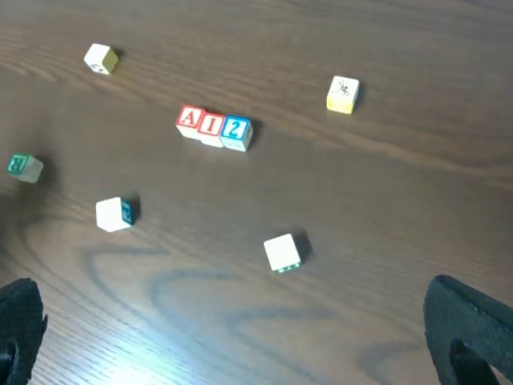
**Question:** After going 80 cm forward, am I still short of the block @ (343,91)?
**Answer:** no

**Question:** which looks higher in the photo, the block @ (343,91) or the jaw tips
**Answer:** the block @ (343,91)

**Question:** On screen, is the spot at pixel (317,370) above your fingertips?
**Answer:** no

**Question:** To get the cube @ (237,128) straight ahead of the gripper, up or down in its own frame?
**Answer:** down

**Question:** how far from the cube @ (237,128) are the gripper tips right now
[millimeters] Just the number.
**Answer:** 383

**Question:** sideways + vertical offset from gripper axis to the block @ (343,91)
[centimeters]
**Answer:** right by 13.3, then down by 4.2

